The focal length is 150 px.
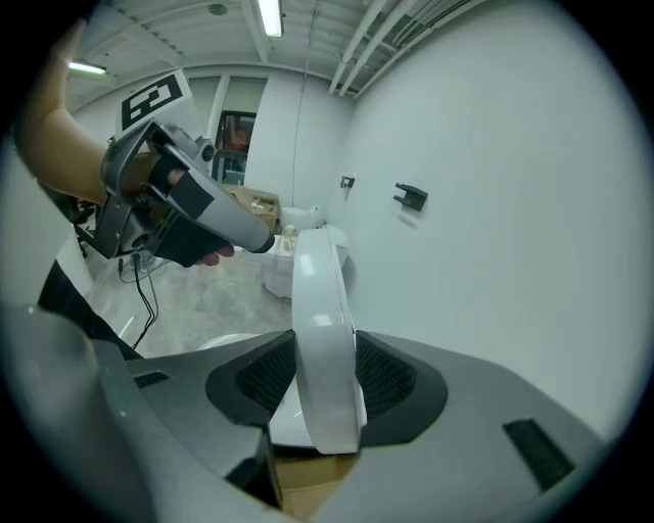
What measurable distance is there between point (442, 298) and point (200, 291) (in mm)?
1606

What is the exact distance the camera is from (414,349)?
0.062 metres

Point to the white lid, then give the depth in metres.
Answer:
[322,348], 0.096 metres

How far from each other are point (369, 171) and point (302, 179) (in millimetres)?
1624

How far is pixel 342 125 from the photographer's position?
2.171 meters

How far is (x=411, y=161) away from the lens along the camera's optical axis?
30.33 inches

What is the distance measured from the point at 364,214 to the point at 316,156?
1838 millimetres

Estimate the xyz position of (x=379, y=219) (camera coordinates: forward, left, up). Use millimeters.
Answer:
(1056, -377, 276)

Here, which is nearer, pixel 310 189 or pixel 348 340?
pixel 348 340

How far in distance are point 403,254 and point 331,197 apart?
2.018 metres

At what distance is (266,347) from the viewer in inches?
2.80

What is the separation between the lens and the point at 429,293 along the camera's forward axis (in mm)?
579

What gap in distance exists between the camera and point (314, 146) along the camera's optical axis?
2316 mm

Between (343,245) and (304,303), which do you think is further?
(343,245)

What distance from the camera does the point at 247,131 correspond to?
2.163 metres

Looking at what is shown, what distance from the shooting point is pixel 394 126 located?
940 millimetres

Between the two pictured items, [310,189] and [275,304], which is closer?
[275,304]

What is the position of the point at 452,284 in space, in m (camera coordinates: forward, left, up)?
(0.485, -0.472, -0.102)
